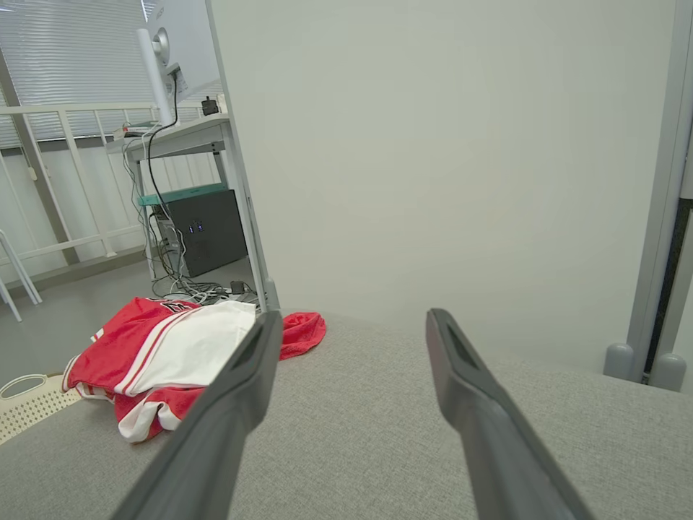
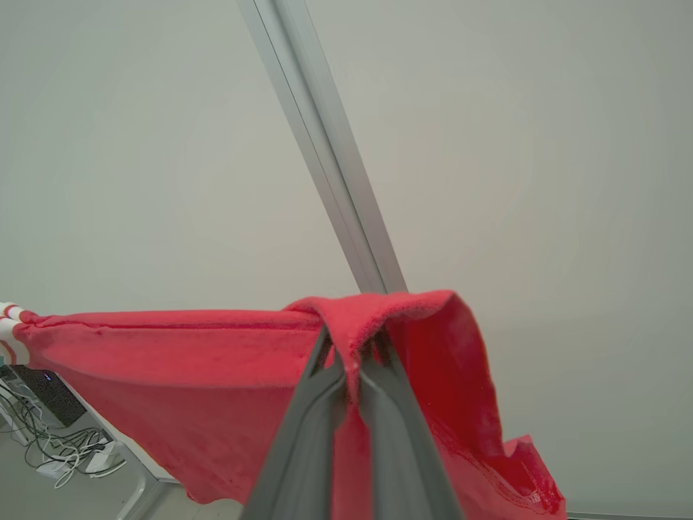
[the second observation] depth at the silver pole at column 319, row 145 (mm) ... 391
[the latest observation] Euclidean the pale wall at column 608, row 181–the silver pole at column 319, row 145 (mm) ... 276
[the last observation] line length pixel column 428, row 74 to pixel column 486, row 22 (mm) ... 57
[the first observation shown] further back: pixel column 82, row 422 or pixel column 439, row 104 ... pixel column 439, row 104
